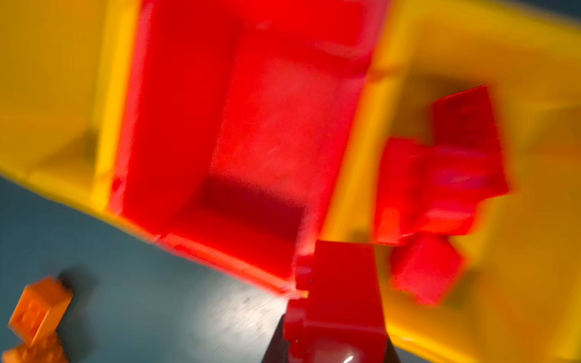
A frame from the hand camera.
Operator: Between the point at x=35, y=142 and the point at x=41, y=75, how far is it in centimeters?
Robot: About 4.5 cm, straight-line.
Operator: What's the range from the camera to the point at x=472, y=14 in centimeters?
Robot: I'd say 9.3 cm.
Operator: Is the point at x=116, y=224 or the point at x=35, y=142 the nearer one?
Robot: The point at x=35, y=142.
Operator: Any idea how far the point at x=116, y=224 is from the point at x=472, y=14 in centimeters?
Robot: Around 30.4 cm, point to point.
